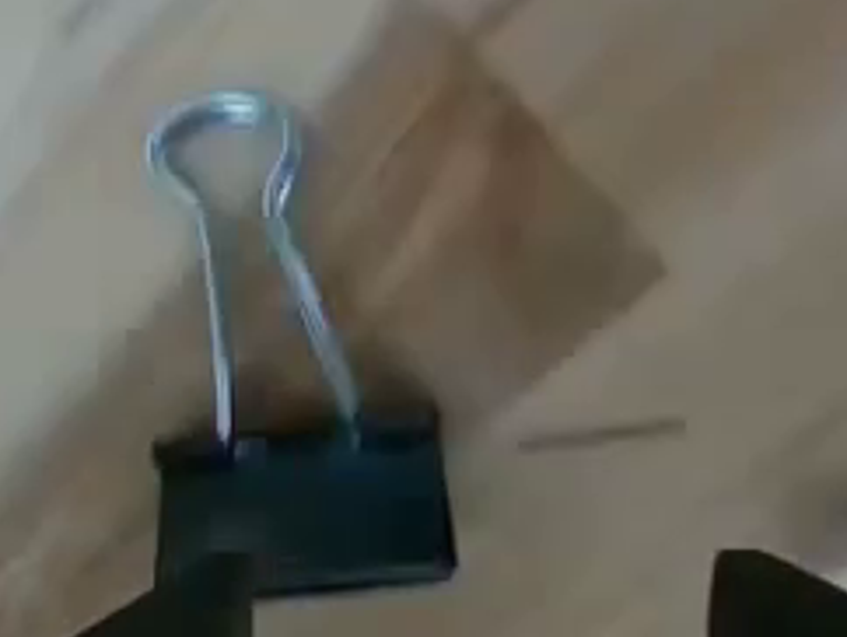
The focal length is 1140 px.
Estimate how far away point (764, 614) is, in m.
0.092
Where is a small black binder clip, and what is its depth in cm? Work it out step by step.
Pixel: (320, 498)
Endpoints: (292, 118), (307, 594)
Size in pixels = √((307 - 292)² + (594 - 118)²) = 476 px
True size ≈ 5.1 cm
Depth = focal length × true size / size in pixels = 1140 × 5.1 / 476 = 12.2 cm
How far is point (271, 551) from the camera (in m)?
0.127
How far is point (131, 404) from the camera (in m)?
0.132
